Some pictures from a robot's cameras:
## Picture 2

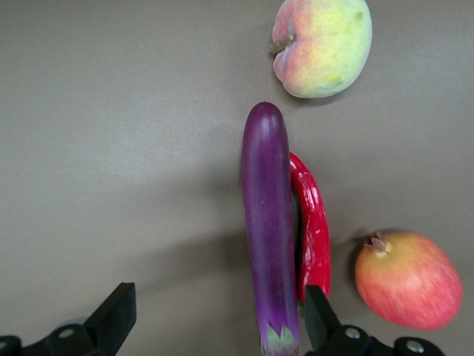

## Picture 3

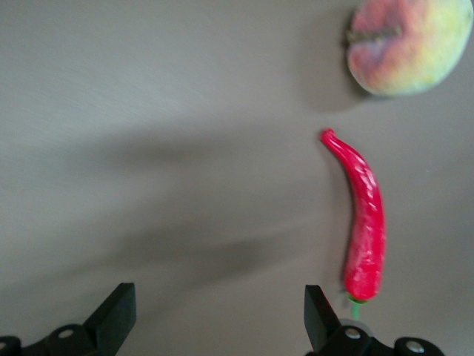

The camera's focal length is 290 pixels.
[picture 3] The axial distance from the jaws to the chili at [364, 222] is 9.0 centimetres.
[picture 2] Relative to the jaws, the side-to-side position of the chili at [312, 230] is 7.4 centimetres right.
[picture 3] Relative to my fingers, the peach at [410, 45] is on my right.
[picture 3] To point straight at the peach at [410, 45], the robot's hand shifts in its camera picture up.
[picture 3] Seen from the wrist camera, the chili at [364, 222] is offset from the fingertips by 12.1 centimetres right.
